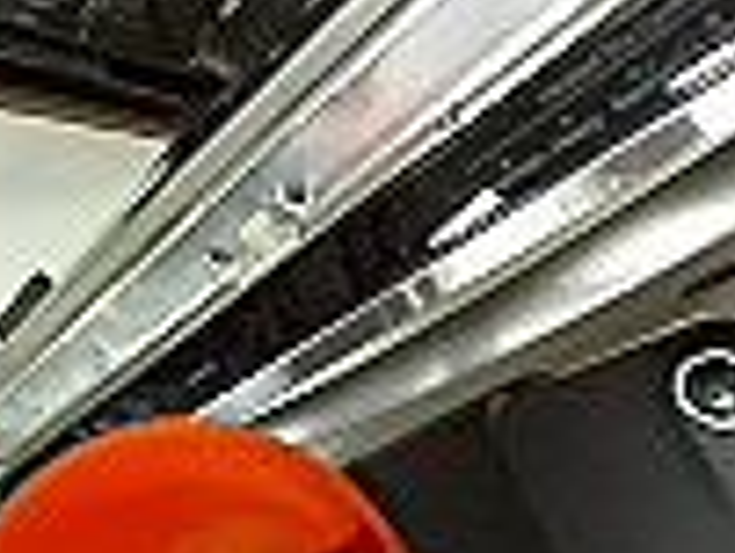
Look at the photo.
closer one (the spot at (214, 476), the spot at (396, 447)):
The spot at (214, 476).
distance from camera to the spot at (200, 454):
12.6 centimetres.
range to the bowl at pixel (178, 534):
14.1 centimetres.
